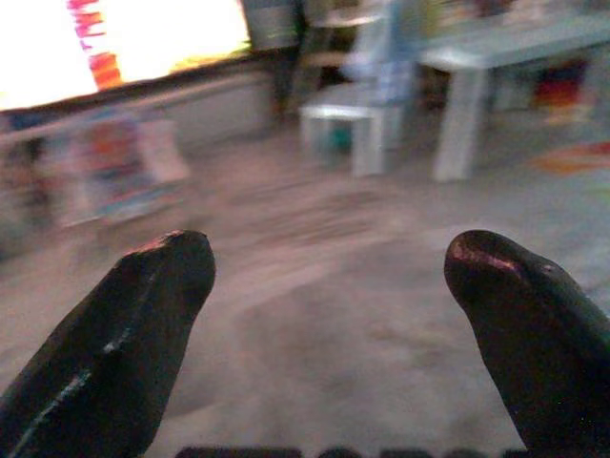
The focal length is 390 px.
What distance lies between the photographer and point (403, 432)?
2.648ft

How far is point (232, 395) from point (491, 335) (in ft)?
3.018

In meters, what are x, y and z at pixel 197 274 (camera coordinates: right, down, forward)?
(-0.027, 0.011, 0.093)

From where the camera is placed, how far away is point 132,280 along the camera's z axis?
7.2cm

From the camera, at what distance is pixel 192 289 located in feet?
0.291

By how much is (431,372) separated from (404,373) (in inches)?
2.38

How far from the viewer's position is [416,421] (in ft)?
2.688

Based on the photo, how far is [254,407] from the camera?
2.872 feet

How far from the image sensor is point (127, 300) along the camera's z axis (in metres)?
0.067

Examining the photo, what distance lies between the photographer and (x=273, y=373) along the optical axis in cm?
93.2

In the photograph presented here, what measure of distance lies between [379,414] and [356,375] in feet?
0.322

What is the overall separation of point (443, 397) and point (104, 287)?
917 mm

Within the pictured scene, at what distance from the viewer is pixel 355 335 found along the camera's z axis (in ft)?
3.233

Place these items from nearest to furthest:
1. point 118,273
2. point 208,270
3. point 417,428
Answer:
point 118,273
point 208,270
point 417,428

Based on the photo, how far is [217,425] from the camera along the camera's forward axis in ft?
2.803

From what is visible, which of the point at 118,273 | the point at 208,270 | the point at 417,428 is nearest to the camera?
the point at 118,273

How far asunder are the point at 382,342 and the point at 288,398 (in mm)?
264

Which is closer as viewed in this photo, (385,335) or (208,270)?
(208,270)

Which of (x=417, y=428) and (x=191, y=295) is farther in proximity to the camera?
(x=417, y=428)

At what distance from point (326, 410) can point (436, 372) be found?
0.265 metres

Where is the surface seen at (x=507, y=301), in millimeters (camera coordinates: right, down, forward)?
(41, 15, 80)

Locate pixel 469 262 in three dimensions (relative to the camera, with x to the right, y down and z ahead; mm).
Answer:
(39, 8, 95)

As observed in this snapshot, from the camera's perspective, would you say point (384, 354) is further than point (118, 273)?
Yes
